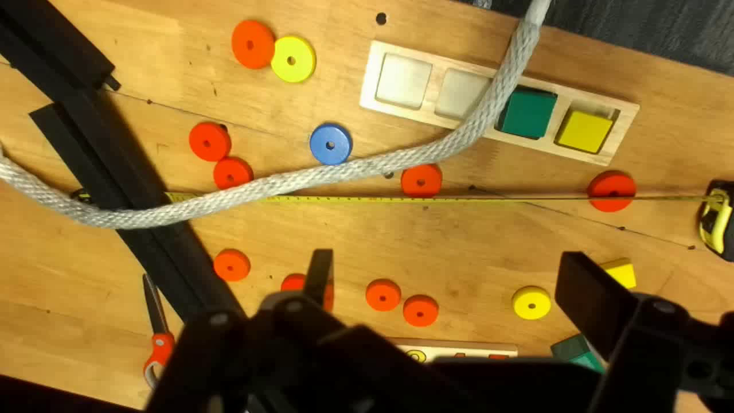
Would the green square go between two walls 1.8 cm apart?

No.

Find the depth of the green square. Answer in cm.

About 32.6 cm.

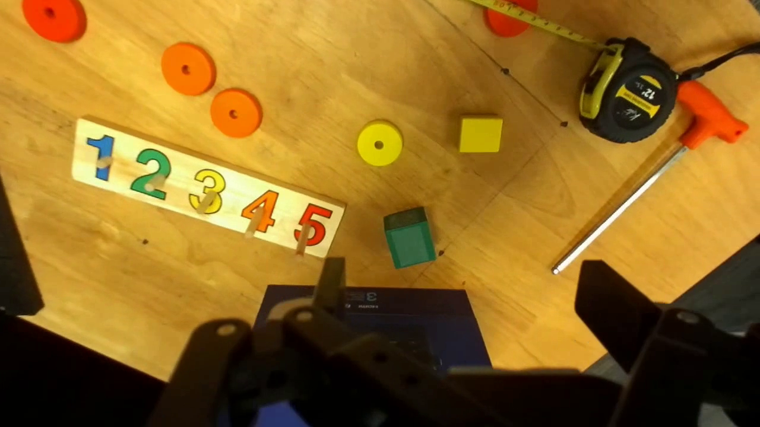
Would the green block go between two walls 2 cm apart?

No.

Find the depth of the yellow square. Answer in cm.

About 34.5 cm.

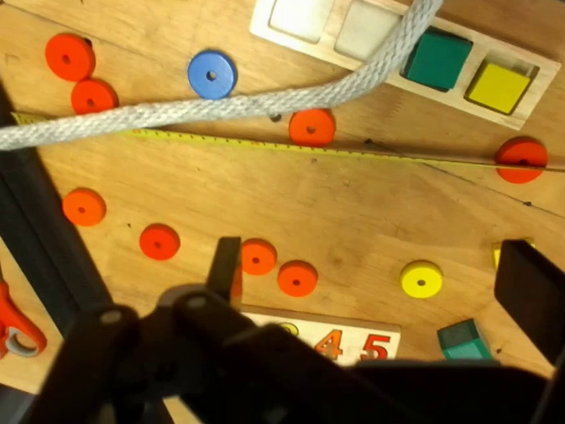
Find the depth of the green square. Answer in cm.

About 32.7 cm.

